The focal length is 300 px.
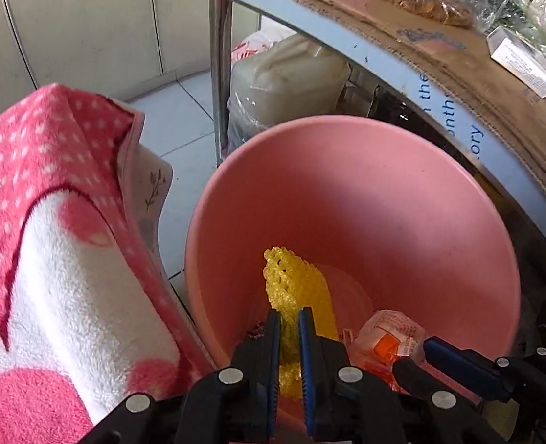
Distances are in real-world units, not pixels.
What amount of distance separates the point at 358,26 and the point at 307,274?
0.718 feet

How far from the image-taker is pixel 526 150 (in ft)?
0.489

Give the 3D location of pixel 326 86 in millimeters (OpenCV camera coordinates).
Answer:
(85, -224, 459)

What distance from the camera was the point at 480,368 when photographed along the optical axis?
0.108m

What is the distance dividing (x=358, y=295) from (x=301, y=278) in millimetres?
270

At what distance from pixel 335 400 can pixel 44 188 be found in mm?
155

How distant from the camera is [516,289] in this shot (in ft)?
0.503

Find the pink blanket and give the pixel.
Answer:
(23, 262)

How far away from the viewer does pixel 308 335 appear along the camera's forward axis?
97 millimetres

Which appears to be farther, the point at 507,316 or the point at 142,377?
the point at 507,316

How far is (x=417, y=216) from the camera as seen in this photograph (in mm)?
262

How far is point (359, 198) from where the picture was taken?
0.924ft

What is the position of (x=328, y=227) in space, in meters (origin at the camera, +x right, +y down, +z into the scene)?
(0.060, 0.006, 0.322)

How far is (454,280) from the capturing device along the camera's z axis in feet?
0.754

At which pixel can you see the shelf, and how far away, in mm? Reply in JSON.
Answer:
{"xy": [464, 73], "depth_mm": 175}

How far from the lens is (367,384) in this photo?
2.71 inches

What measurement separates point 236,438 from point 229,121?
543 millimetres

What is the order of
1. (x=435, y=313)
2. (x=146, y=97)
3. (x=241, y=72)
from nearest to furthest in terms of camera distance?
1. (x=435, y=313)
2. (x=241, y=72)
3. (x=146, y=97)

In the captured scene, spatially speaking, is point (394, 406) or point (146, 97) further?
point (146, 97)
